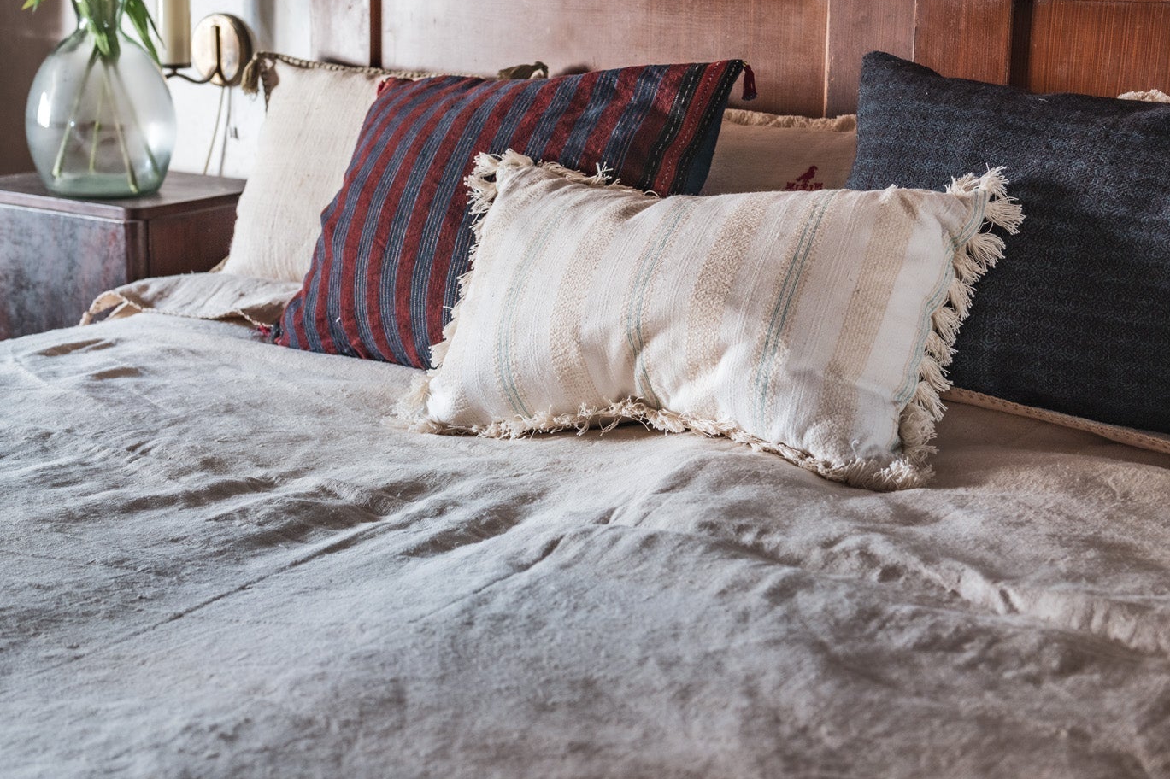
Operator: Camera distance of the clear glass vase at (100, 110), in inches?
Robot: About 109.5 in.
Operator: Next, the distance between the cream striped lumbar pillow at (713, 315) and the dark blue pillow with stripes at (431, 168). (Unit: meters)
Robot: About 0.448 m.
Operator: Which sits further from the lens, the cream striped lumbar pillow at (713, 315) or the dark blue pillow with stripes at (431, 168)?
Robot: The dark blue pillow with stripes.
